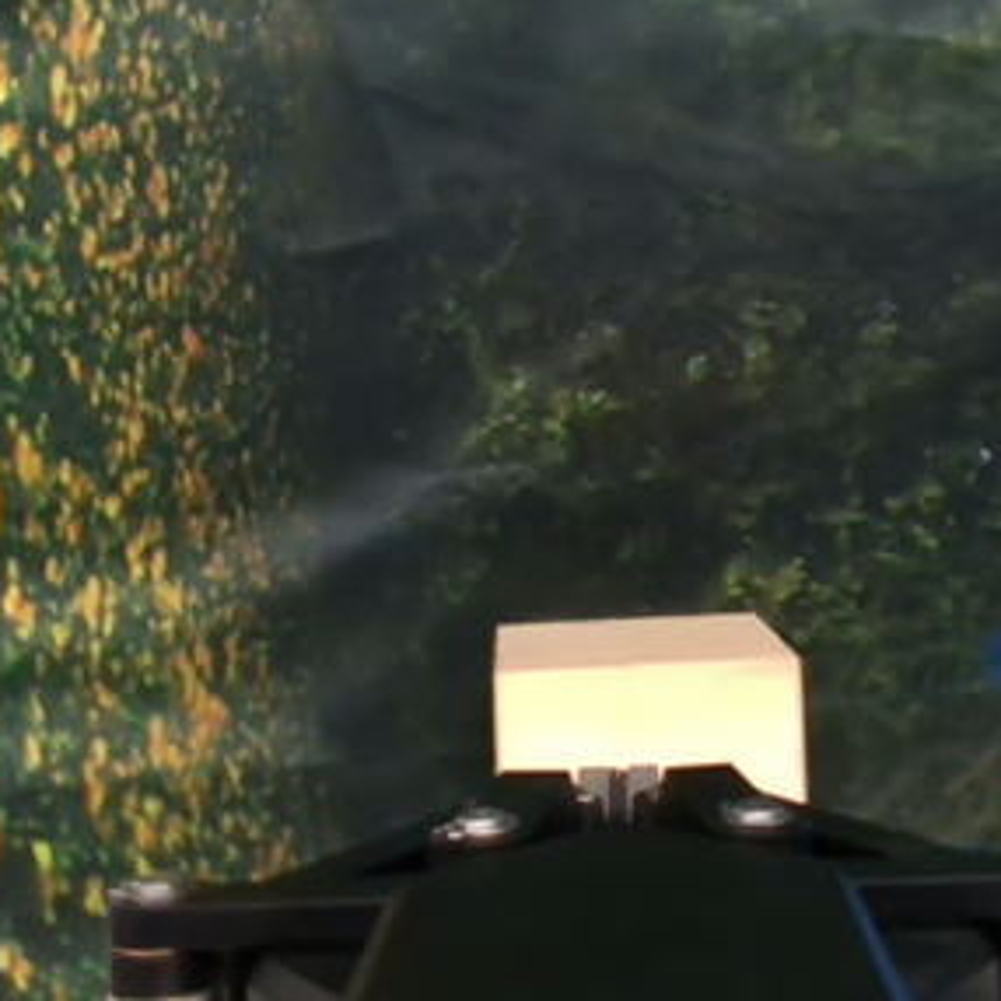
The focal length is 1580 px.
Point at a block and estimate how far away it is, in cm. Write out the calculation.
Location: (666, 691)
Edge pixels: (495, 707), (803, 707)
Span in pixels = 803 - 495 = 308 px
Real span ≈ 6.0 cm
Depth = focal length * real span / span in pixels = 1580 * 6.0 / 308 = 30.8 cm
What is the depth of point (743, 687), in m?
0.31
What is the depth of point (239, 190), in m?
0.36
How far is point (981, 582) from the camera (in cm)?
37.1
